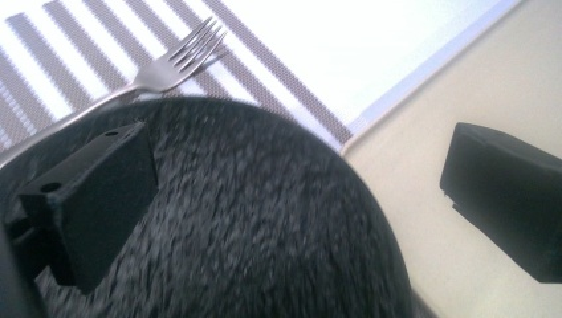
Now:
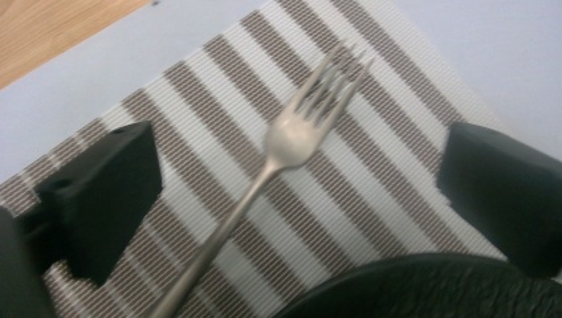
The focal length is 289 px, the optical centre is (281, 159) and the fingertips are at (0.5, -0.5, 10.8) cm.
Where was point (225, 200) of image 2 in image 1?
[84, 98]
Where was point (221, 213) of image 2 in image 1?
[78, 105]
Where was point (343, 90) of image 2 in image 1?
[205, 56]
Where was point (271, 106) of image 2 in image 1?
[143, 56]
